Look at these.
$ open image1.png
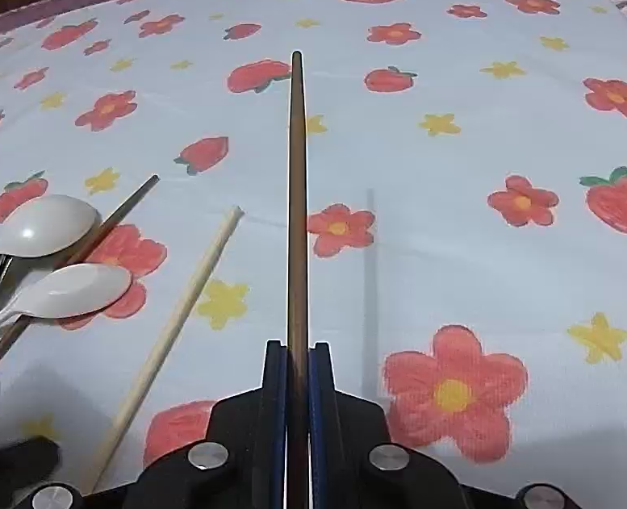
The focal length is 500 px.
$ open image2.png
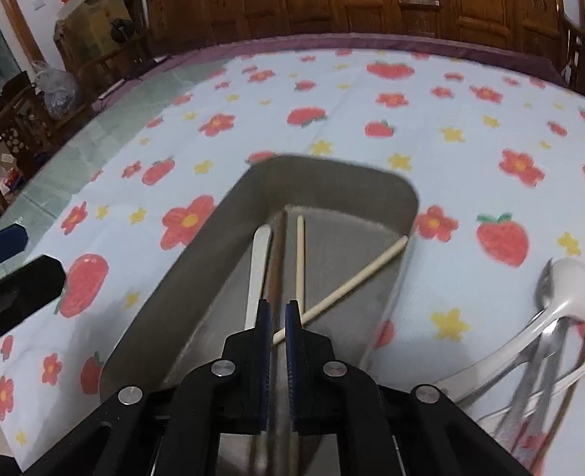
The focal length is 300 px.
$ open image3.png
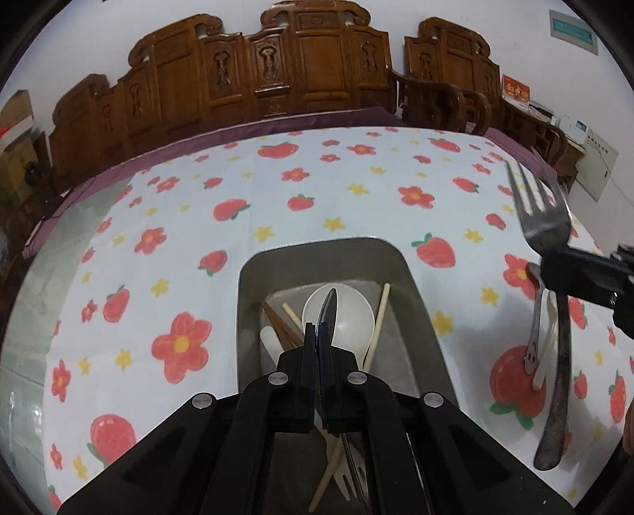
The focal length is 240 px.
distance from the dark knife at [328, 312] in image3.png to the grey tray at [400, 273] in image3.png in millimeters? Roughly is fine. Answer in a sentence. The dark knife at [328, 312] in image3.png and the grey tray at [400, 273] in image3.png sit about 70mm from each other.
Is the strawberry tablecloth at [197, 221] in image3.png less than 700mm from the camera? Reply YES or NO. YES
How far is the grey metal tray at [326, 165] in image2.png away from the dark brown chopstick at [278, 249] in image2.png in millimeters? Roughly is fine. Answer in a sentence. The distance of the grey metal tray at [326, 165] in image2.png from the dark brown chopstick at [278, 249] in image2.png is about 73mm.
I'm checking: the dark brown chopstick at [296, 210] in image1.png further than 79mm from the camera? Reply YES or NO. YES
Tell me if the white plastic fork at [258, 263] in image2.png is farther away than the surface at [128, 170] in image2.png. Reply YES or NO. NO
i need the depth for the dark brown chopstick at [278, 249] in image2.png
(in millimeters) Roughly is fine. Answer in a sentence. Along the camera's viewing axis, the dark brown chopstick at [278, 249] in image2.png is 227mm out.
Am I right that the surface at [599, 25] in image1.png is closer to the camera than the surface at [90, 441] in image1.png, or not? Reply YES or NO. NO
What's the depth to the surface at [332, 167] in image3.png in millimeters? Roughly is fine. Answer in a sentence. From the look of it, the surface at [332, 167] in image3.png is 374mm from the camera.
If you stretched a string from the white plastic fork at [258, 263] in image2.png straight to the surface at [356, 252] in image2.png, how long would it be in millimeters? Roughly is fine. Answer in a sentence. The Euclidean distance from the white plastic fork at [258, 263] in image2.png to the surface at [356, 252] in image2.png measures 72mm.
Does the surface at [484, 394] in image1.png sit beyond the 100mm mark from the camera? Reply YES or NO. YES
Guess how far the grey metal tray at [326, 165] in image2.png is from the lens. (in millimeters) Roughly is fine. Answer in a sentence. The z-distance from the camera to the grey metal tray at [326, 165] in image2.png is 205mm.
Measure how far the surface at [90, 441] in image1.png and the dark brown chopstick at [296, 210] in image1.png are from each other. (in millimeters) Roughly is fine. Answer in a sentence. The surface at [90, 441] in image1.png and the dark brown chopstick at [296, 210] in image1.png sit about 133mm from each other.
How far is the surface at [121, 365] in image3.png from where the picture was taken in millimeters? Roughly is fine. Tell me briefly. The depth of the surface at [121, 365] in image3.png is 173mm.
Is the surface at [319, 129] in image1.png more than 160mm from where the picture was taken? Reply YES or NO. YES
